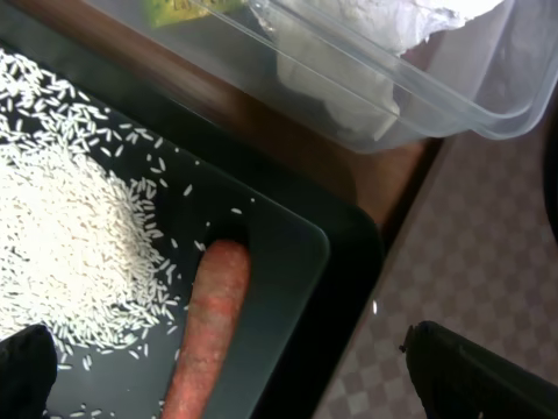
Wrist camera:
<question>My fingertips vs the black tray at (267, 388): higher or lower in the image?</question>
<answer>higher</answer>
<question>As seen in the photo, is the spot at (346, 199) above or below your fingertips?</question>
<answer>above</answer>
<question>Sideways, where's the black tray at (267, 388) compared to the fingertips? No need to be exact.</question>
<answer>right 2 centimetres</answer>
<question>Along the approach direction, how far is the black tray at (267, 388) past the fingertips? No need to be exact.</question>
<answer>roughly 8 centimetres</answer>
